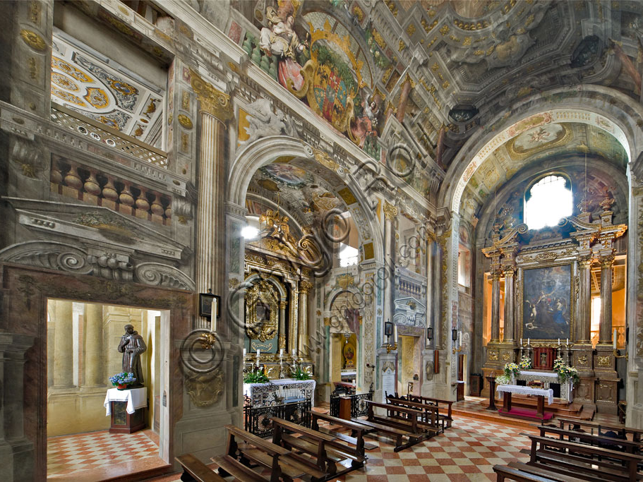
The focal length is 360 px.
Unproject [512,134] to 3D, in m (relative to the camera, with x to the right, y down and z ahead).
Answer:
(7.05, -3.94, 13.71)

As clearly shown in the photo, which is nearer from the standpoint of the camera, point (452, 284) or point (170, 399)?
point (170, 399)

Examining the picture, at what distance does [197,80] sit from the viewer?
6.22 metres

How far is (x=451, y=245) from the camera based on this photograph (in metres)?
14.3

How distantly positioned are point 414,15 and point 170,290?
31.8 ft

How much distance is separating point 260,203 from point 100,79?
6.74 meters

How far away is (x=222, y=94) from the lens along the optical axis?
6.66m

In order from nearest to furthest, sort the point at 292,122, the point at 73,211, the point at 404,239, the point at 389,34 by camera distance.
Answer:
the point at 73,211 → the point at 292,122 → the point at 389,34 → the point at 404,239

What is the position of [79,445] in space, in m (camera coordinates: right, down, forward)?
(-4.55, 3.84, 6.66)

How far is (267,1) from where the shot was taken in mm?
7541

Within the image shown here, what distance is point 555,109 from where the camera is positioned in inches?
486

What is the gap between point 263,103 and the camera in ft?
25.0

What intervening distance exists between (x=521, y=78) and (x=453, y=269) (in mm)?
7091

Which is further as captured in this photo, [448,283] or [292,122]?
[448,283]

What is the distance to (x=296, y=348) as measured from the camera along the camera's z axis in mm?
12928

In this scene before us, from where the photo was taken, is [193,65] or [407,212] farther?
[407,212]

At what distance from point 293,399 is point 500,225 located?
12540 mm

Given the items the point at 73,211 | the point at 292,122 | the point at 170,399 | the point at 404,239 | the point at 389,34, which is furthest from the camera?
the point at 404,239

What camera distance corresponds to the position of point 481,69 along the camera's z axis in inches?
495

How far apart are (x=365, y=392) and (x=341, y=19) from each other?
10213mm

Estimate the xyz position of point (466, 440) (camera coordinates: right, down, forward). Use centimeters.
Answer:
(326, 452, 836)

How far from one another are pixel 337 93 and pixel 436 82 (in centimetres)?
440

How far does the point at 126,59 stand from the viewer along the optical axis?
18.6 feet
